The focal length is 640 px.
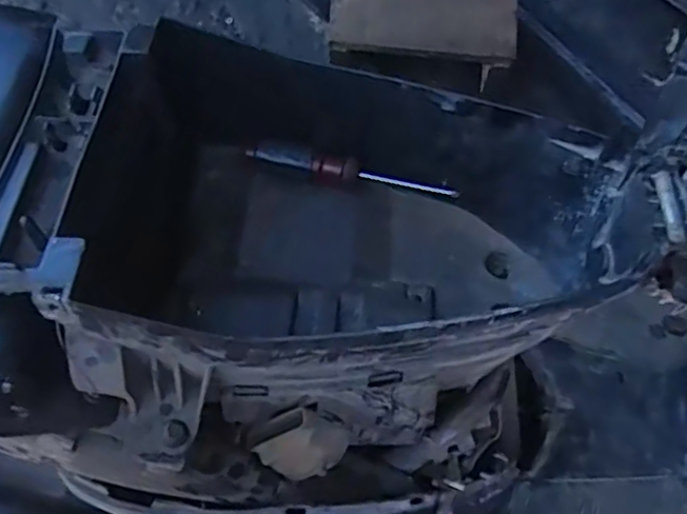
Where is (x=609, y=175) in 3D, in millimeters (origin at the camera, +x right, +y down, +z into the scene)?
(196, -60, 475)

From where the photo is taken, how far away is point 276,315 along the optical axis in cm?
49.1

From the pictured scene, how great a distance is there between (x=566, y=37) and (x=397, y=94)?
82.8cm

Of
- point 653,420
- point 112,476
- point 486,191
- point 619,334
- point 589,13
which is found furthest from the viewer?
point 589,13

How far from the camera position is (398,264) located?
550mm

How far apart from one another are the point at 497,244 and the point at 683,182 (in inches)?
6.52

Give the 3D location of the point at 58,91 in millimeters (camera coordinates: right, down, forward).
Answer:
(-195, -114, 440)

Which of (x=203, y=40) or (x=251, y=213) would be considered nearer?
(x=203, y=40)

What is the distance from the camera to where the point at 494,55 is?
1.08m

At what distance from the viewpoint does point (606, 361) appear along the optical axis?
80.7 cm

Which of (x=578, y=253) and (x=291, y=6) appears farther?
(x=291, y=6)

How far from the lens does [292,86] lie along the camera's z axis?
53.9 centimetres

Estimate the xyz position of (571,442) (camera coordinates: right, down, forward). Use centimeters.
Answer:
(26.1, 21.3, 73.6)

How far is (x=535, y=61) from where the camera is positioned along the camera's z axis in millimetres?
1058

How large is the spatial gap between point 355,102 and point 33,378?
0.32 metres

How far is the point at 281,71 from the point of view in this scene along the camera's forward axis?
52.7cm

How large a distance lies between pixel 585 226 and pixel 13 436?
0.43m

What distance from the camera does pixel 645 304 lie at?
2.800 ft

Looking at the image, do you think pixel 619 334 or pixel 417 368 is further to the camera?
pixel 619 334

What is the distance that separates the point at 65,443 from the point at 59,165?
176 mm

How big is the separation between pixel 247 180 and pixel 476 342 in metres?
0.27

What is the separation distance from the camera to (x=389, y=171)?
568mm

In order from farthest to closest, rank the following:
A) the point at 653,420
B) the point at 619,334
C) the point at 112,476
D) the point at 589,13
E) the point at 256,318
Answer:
1. the point at 589,13
2. the point at 619,334
3. the point at 653,420
4. the point at 256,318
5. the point at 112,476
